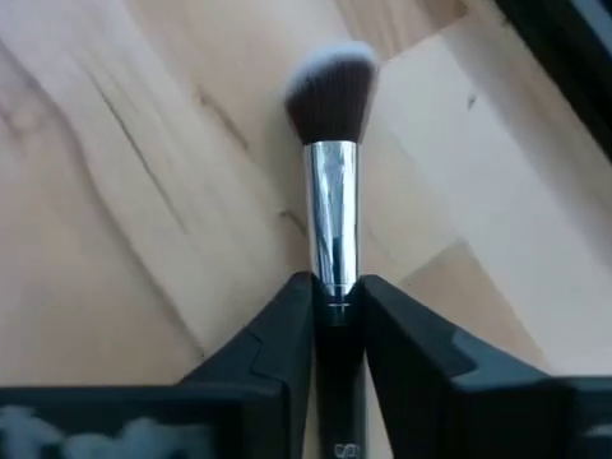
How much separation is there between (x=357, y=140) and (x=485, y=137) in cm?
3.9

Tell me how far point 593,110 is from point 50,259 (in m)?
0.150

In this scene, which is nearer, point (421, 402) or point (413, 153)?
point (421, 402)

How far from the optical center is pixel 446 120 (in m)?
0.114

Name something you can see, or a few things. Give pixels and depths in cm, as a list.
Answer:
- makeup brush [332,179]: 9.8 cm

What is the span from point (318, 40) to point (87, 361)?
101 millimetres

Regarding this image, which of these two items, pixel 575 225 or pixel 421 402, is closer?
pixel 421 402

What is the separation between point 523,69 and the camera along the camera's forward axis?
119 mm

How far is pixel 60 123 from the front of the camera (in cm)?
10.3

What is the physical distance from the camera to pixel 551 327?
4.37 inches

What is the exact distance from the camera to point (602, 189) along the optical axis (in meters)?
0.117

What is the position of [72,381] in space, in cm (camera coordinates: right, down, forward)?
(-5.5, 3.6, 9.7)

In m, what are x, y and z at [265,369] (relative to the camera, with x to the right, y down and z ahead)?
(-0.006, 0.021, 0.062)

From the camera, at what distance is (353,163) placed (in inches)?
3.94

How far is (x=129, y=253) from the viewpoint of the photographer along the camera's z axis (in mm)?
102

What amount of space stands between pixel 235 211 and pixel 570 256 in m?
0.092

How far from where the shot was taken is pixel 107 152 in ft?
0.340
